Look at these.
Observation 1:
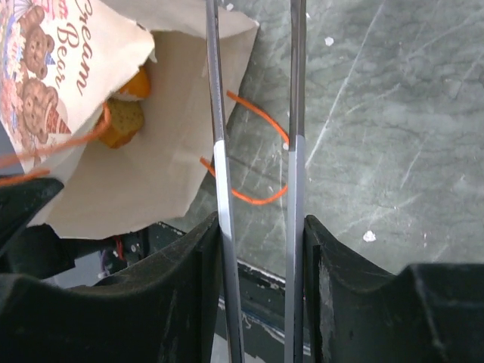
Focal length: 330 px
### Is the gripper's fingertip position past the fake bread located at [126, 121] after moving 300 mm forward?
yes

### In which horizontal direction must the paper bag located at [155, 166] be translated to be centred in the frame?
right

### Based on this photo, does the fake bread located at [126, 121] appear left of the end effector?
yes

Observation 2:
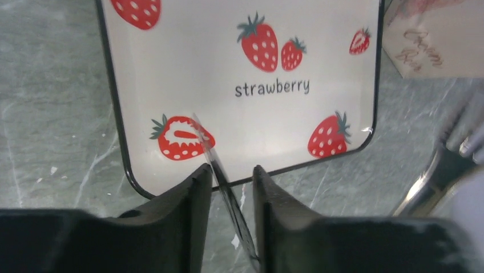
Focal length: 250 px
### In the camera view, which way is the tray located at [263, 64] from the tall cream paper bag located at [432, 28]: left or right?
left

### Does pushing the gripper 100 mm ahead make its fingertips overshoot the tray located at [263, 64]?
no

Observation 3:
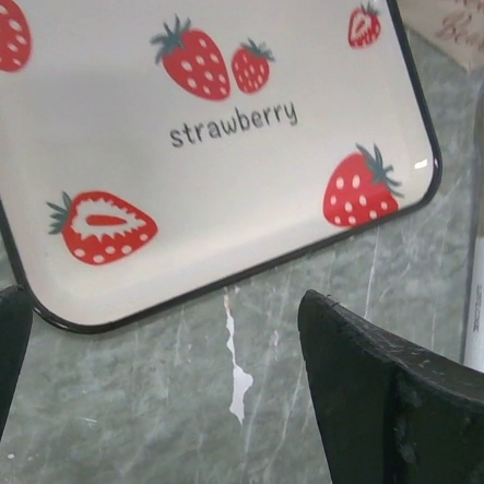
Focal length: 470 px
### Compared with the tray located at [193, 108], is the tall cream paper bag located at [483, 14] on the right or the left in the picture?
right

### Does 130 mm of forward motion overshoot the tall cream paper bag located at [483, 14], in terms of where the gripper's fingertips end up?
no

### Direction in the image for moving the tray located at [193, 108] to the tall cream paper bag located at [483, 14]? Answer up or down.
up

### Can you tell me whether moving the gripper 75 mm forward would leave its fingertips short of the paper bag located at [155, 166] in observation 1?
yes

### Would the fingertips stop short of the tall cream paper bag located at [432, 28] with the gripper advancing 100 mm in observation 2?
yes

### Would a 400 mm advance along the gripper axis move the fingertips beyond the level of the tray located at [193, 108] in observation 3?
yes

